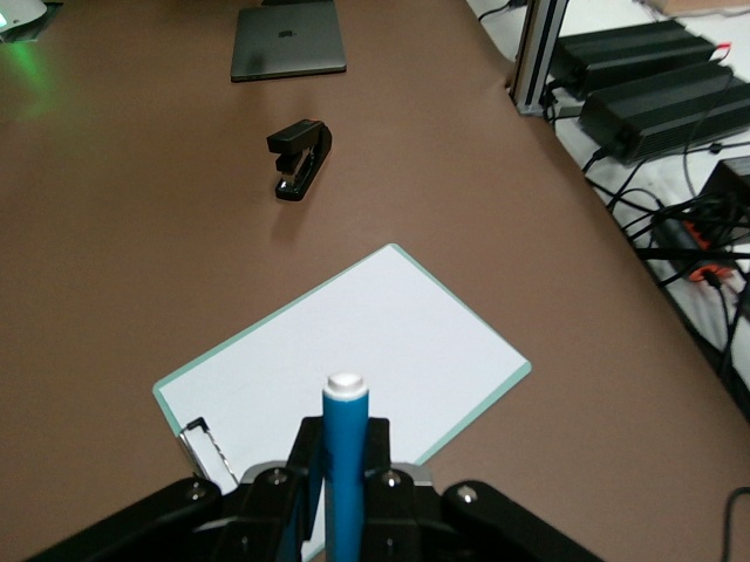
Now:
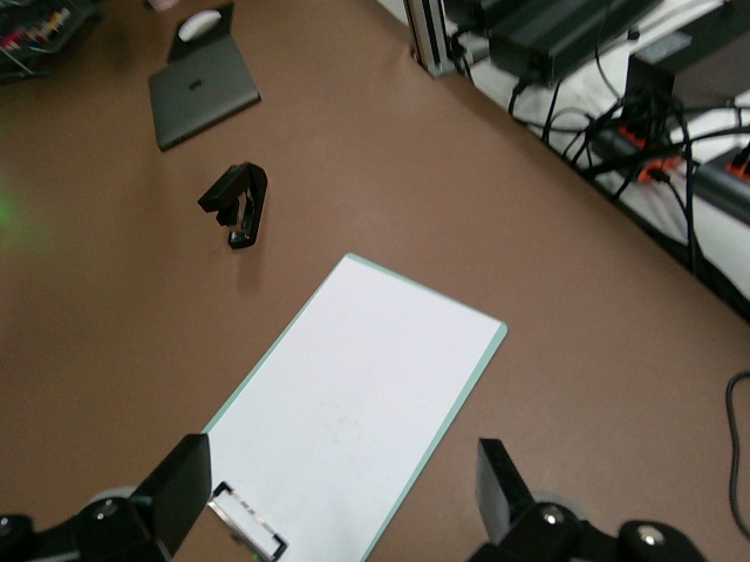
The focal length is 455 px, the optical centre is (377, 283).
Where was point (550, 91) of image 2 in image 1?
[627, 167]
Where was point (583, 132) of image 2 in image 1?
[651, 214]
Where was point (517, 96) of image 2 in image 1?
[596, 160]
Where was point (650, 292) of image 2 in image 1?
[676, 382]
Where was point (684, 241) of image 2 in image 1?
[719, 348]
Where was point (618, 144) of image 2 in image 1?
[681, 237]
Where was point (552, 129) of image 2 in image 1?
[622, 200]
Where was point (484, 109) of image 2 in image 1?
[560, 160]
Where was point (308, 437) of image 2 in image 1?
[303, 403]
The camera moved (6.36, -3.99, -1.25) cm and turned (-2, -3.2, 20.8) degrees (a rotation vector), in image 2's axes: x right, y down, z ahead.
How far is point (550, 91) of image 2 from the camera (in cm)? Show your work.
Match in image 1: (627, 167)
Lens distortion: small
Corrected for the turn = (627, 167) rotated by (2, 3.2, -20.8) degrees = (600, 57)
Disparity in x = 600 − 550 = 50 px
Pixels from centre = 600 − 377 = 223 px
Depth = (focal length × move right − pixels from centre × move ahead) ÷ disparity = (455 × 6.36 − 223 × (-1.25)) ÷ 50 = (2893.8 − (-278.75)) ÷ 50 = 3172.55 ÷ 50 = 63.5 cm
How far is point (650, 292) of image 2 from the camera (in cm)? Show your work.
Match in image 1: (676, 382)
Lens distortion: small
Corrected for the turn = (676, 382) rotated by (2, 3.2, -20.8) degrees = (726, 248)
Disparity in x = 726 − 650 = 76 px
Pixels from centre = 726 − 377 = 349 px
Depth = (focal length × move right − pixels from centre × move ahead) ÷ disparity = (455 × 6.36 − 349 × (-1.25)) ÷ 76 = (2893.8 − (-436.25)) ÷ 76 = 3330.05 ÷ 76 = 43.8 cm
